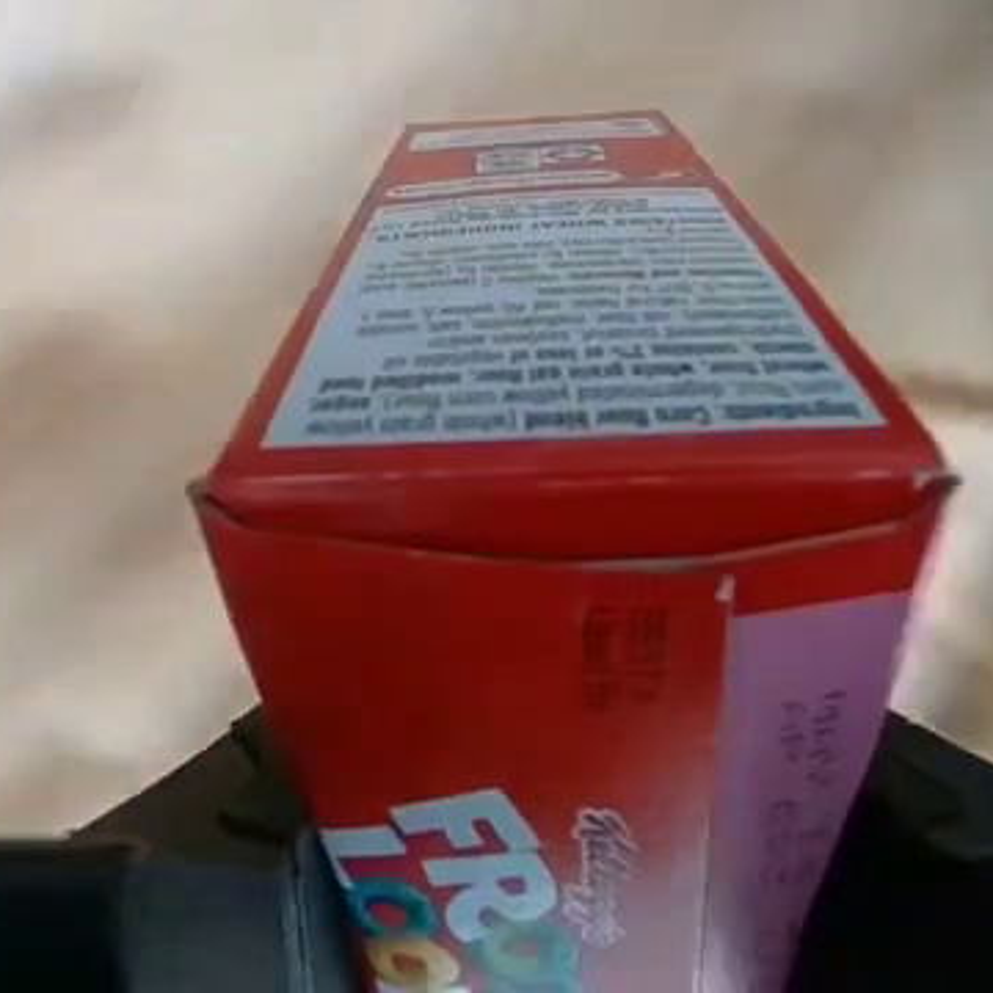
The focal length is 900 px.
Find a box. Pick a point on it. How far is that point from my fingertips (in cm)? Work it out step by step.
Where the fingertips would meet: at (551, 650), depth: about 10.9 cm
Box: at (569, 497), depth: about 4.9 cm
Ahead = object depth - fingertip depth = 4.9 - 10.9 = -6.0 cm
Right of the fingertips: about -0.5 cm
Down from the fingertips: about -1.8 cm
Straight-line distance = sqrt(ahead^2 + right^2 + down^2) = sqrt((-6.0)^2 + (-0.5)^2 + (-1.8)^2) = 6.3 cm
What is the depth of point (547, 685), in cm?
5.4
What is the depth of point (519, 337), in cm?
6.3
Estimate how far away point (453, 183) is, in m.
0.094
